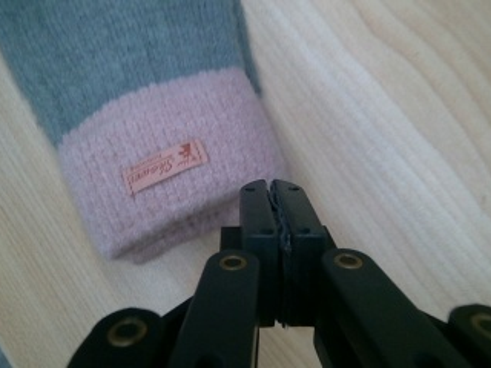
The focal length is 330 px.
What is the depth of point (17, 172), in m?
0.157
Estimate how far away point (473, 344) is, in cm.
5.1
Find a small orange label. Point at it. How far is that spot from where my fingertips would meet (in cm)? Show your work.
Where the fingertips would meet: pixel (266, 203), depth ≈ 11.2 cm
Small orange label: pixel (166, 166), depth ≈ 12.1 cm
Ahead = object depth − fingertip depth = 12.1 − 11.2 = 0.9 cm
Right of the fingertips ≈ -3.6 cm
Down from the fingertips ≈ -1.3 cm
Distance = √(ahead² + right² + down²) = √(0.9² + (-3.6)² + (-1.3)²) = 3.9 cm
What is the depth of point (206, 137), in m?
0.124
